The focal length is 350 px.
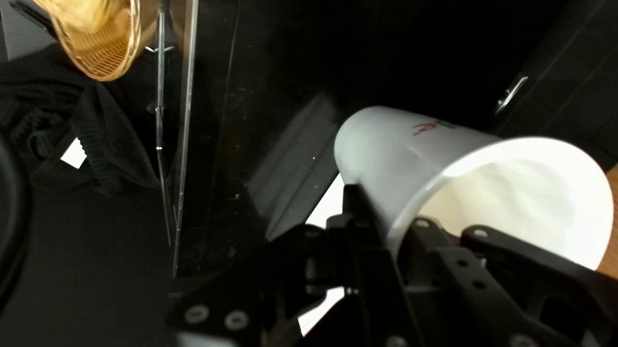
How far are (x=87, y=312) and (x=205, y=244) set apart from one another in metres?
0.18

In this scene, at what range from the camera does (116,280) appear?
19.27 inches

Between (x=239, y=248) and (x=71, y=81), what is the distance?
1.157 ft

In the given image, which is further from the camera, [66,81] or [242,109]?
[66,81]

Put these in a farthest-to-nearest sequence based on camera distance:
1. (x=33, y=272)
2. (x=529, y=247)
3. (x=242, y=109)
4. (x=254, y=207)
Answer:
(x=33, y=272)
(x=254, y=207)
(x=242, y=109)
(x=529, y=247)

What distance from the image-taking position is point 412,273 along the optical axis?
0.13 metres

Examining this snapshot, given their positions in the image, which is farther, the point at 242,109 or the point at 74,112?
the point at 74,112

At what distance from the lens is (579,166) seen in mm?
134

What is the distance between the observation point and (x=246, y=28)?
253 millimetres

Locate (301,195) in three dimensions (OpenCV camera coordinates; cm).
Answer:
(-1.0, 2.6, 41.9)

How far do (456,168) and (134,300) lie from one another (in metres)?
0.48

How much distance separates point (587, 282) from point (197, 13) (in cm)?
24.4

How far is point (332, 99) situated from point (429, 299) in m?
0.26

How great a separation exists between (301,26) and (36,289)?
0.46 m

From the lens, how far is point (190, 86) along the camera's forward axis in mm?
268

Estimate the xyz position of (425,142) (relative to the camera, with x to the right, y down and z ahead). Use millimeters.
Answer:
(50, -13, 153)

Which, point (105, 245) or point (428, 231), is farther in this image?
point (105, 245)

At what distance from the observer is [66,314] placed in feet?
1.44

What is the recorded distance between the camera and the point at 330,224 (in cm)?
13.6

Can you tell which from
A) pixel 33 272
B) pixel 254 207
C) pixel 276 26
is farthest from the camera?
pixel 33 272

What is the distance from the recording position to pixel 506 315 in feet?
0.25

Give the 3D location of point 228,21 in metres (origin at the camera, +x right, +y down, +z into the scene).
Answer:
(-0.056, -0.105, 0.245)

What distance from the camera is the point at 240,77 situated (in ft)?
0.91
